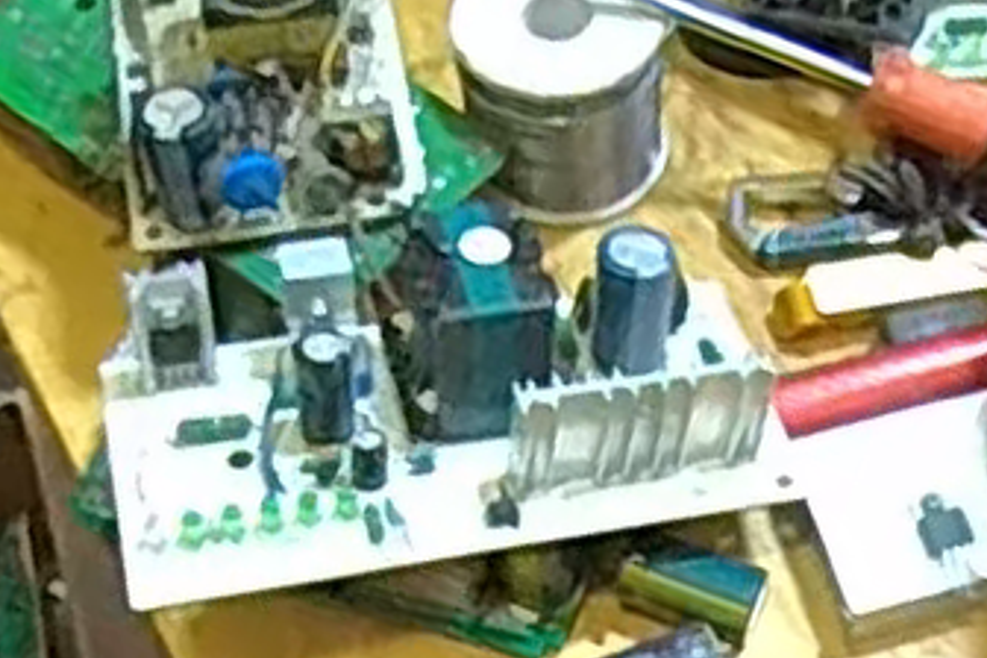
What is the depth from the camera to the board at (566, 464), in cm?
40.8
